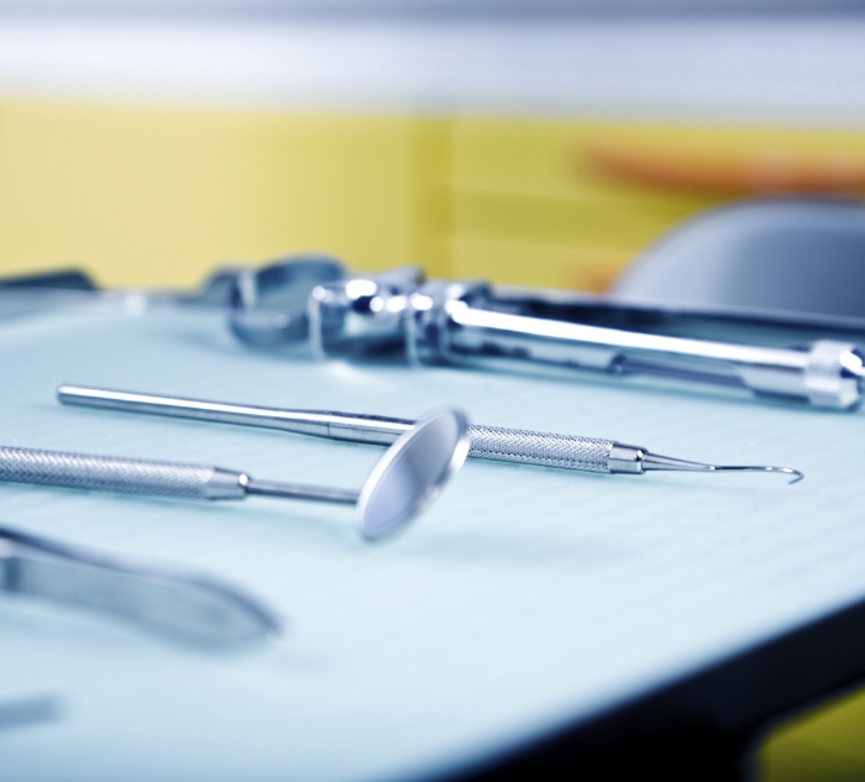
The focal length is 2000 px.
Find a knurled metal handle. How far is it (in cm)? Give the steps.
Pixel: (539, 449)
Edge pixels: (468, 440), (608, 456)
Apparent size = √((608 − 468)² + (456 − 440)²) = 141 px
Real size ≈ 2.4 cm
Depth = focal length × real size / apparent size = 2000 × 2.4 / 141 = 34.0 cm
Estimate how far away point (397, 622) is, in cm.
28.2
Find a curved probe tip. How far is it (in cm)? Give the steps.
Pixel: (763, 468)
Edge pixels: (713, 465), (803, 475)
Apparent size = √((803 − 713)² + (475 − 465)²) = 91 px
Real size ≈ 1.5 cm
Depth = focal length × real size / apparent size = 2000 × 1.5 / 91 = 33.0 cm
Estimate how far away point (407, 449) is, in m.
0.310
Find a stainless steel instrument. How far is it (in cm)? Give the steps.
Pixel: (397, 429)
Edge pixels: (57, 392), (798, 478)
Apparent size = √((798 − 57)² + (478 − 392)²) = 746 px
Real size ≈ 13.2 cm
Depth = focal length × real size / apparent size = 2000 × 13.2 / 746 = 35.4 cm
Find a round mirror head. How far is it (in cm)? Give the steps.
Pixel: (412, 472)
Edge pixels: (361, 533), (462, 414)
Apparent size = √((462 − 361)² + (533 − 414)²) = 156 px
Real size ≈ 2.4 cm
Depth = focal length × real size / apparent size = 2000 × 2.4 / 156 = 30.8 cm
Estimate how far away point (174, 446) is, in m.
0.364
